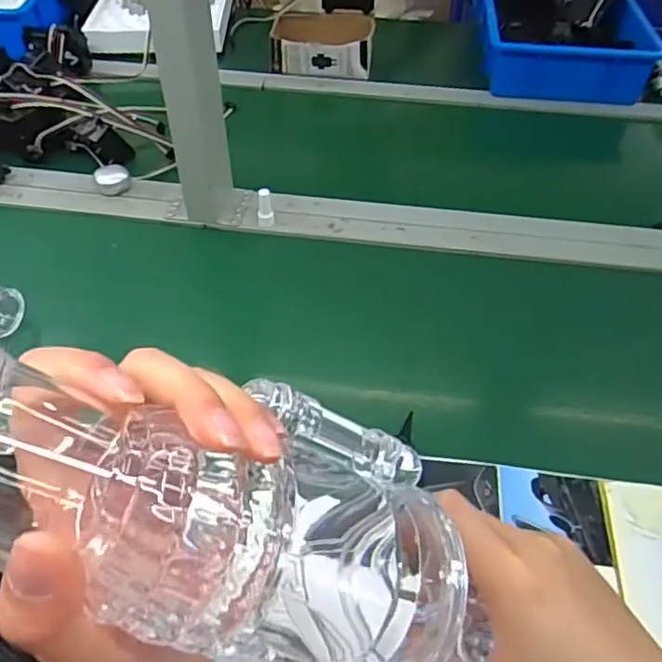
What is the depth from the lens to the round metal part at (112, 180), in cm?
81.7
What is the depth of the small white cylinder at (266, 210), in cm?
76.8
